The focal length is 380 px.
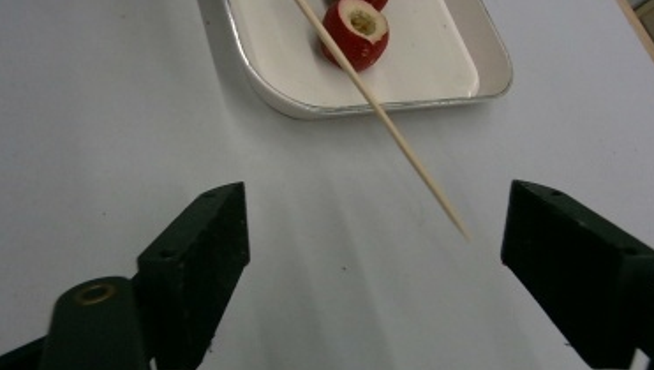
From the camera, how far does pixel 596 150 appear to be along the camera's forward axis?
0.782 ft

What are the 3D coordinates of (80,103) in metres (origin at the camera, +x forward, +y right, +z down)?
(0.130, -0.082, -0.027)

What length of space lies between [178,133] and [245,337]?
0.243 feet

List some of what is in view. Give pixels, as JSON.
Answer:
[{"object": "skewer", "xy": [385, 118]}]

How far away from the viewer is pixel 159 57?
14.7cm

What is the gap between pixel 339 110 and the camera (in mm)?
146

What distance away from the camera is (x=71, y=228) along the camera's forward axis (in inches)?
4.56

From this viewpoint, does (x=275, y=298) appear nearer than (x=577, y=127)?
Yes

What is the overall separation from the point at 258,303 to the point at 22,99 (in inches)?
3.90

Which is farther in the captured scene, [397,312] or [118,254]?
[397,312]

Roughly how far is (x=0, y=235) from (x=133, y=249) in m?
0.033

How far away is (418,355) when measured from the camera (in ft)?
0.467

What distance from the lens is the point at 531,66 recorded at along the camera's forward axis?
24.4 centimetres

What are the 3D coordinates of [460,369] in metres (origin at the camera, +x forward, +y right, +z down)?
(0.147, 0.052, 0.071)

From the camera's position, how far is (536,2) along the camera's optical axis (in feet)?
0.917

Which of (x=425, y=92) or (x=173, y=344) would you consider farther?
(x=425, y=92)

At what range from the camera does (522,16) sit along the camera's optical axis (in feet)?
0.865

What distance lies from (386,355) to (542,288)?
71mm
